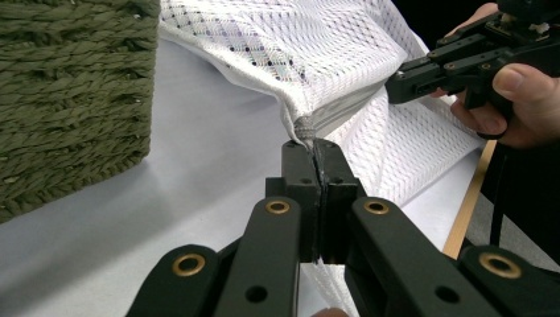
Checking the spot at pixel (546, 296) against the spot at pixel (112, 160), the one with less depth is the spot at pixel (546, 296).
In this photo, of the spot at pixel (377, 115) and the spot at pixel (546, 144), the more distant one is the spot at pixel (546, 144).
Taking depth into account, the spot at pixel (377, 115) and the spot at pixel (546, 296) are 6.8 inches apart.
